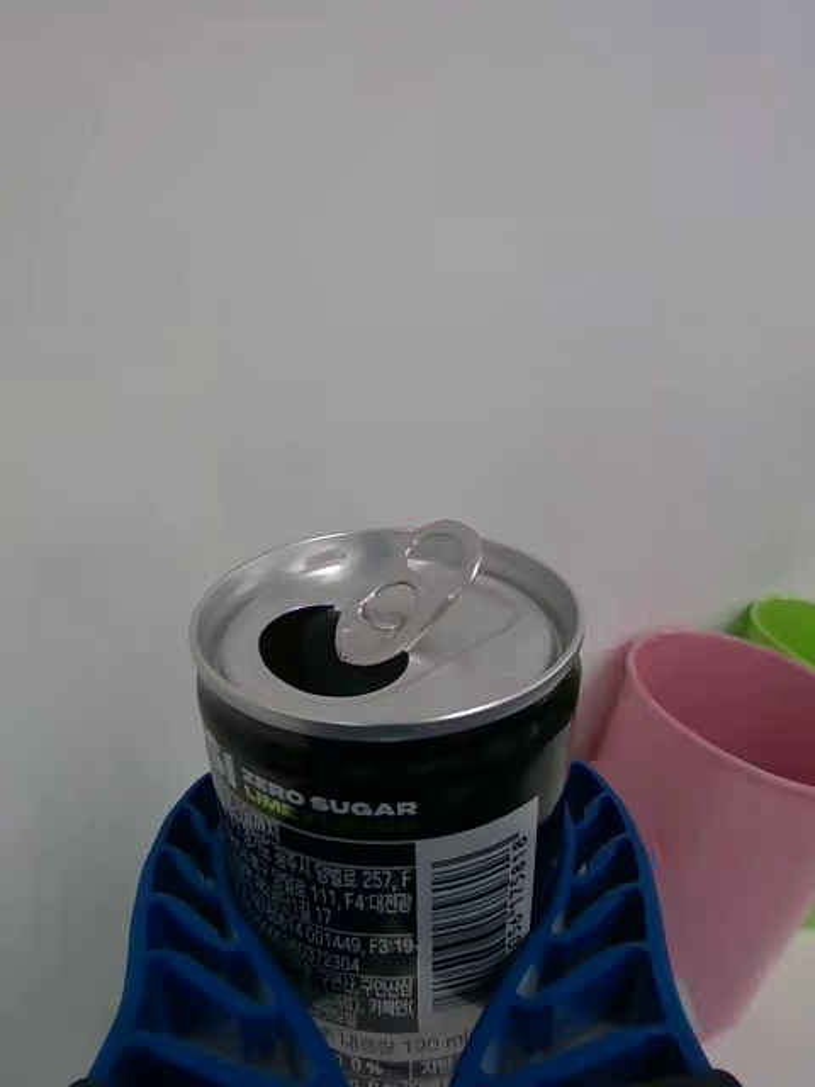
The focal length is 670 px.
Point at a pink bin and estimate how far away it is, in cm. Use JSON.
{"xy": [713, 799], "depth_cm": 37.1}
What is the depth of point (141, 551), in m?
0.245
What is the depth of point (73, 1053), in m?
0.324
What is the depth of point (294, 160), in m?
0.222
